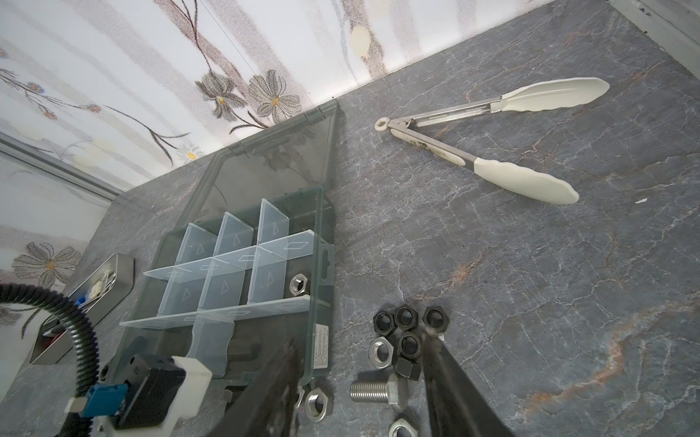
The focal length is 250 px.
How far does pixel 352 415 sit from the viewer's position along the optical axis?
22.6 cm

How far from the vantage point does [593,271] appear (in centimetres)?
20.2

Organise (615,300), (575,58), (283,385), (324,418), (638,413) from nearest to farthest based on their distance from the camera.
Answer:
1. (283,385)
2. (638,413)
3. (615,300)
4. (324,418)
5. (575,58)

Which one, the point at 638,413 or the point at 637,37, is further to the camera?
the point at 637,37

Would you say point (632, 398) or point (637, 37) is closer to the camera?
point (632, 398)

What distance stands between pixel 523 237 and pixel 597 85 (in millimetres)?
162

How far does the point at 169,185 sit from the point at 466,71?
665 mm

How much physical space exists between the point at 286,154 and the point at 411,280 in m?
0.309

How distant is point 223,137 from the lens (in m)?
0.584

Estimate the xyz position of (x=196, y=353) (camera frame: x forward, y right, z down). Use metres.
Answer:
(0.266, -0.176, 0.146)

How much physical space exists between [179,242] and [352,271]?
1.053ft

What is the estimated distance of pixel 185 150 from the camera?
2.011 ft

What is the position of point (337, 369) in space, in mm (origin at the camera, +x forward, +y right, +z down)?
(248, -22, 150)

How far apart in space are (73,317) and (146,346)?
10.50 inches

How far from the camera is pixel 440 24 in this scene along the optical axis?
412 mm

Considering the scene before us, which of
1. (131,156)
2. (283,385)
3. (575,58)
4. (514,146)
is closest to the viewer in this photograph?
(283,385)

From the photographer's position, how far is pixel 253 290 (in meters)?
0.266

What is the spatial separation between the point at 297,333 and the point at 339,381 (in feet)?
0.226

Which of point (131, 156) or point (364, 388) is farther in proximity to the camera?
point (131, 156)

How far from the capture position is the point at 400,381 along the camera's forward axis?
20.9 centimetres

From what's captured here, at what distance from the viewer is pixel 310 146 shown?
0.429 meters

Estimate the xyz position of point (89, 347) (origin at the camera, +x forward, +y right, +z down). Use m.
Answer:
(0.149, -0.163, 0.078)

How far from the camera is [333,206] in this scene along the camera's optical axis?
345 mm
